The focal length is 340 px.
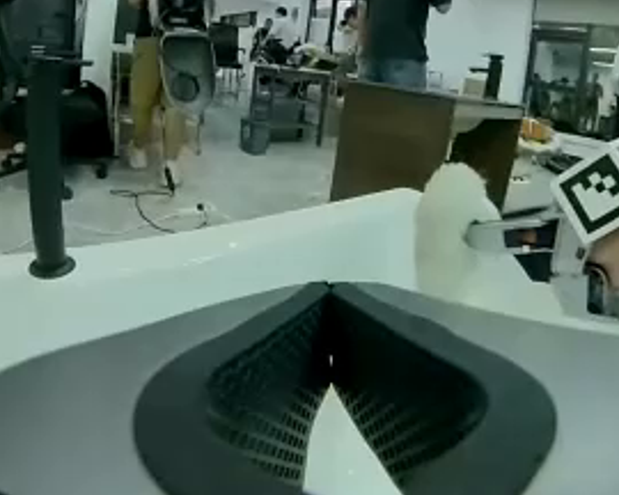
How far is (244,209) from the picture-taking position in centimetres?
182.8

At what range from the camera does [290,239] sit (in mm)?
438

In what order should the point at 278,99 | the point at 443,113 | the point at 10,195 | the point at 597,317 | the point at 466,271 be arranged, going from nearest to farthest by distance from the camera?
1. the point at 597,317
2. the point at 466,271
3. the point at 443,113
4. the point at 10,195
5. the point at 278,99

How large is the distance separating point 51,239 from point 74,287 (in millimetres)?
46

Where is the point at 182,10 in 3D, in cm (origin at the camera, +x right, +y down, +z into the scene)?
(-70.9, -120.4, 146.6)

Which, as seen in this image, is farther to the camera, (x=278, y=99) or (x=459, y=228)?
(x=278, y=99)

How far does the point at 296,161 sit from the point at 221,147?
2.150ft

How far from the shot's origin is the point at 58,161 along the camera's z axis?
253mm

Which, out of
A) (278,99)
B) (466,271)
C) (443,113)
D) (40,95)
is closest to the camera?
(40,95)

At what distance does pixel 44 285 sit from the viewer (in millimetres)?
275

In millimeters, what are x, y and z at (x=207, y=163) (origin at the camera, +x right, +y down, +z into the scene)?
(-726, -561, 2351)

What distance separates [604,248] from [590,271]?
28 millimetres

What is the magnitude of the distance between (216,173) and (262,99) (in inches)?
41.79

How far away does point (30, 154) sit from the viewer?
234mm

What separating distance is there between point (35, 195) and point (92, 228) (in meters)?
1.353

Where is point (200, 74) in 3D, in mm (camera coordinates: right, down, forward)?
(-587, -867, 1594)

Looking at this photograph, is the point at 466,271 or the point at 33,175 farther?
the point at 466,271

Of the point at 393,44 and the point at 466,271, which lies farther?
the point at 393,44

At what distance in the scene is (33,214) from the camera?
25.9cm

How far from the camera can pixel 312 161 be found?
109.82 inches

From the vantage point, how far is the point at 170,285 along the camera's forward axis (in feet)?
1.098

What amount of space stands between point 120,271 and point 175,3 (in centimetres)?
176.1

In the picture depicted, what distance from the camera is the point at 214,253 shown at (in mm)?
381
